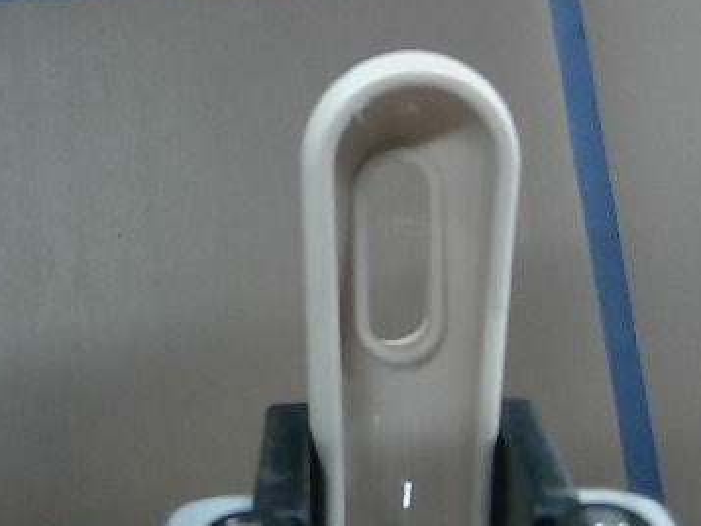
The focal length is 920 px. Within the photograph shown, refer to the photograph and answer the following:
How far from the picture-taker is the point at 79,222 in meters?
0.248

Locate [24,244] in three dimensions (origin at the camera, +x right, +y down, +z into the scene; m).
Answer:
(-0.088, -0.005, 0.246)

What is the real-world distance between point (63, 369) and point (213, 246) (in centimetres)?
5.1

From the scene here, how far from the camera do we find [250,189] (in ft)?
0.837

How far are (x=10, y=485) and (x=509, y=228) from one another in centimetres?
16.4

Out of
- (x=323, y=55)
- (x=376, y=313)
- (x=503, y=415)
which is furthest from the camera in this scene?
(x=323, y=55)

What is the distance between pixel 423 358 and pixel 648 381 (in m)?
0.137

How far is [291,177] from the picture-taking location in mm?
257

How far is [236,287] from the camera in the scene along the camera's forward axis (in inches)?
9.96

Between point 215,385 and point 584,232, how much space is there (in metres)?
0.114

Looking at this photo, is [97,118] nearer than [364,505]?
No

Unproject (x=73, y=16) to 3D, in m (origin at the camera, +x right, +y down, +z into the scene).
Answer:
(-0.077, -0.069, 0.252)

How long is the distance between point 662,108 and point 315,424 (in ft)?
0.583

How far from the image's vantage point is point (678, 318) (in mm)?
269

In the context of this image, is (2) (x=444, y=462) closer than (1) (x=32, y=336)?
Yes

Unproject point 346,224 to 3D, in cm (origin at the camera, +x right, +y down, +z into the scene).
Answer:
(-0.1, -0.6, 14.2)

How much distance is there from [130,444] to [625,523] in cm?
16.5

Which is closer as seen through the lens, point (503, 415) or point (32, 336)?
point (503, 415)

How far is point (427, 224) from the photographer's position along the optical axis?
226 millimetres

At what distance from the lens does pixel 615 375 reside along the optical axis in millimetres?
266

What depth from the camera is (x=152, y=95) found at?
0.253 m

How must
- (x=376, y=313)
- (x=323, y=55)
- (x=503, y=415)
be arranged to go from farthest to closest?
1. (x=323, y=55)
2. (x=376, y=313)
3. (x=503, y=415)

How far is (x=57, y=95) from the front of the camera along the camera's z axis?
0.820 ft
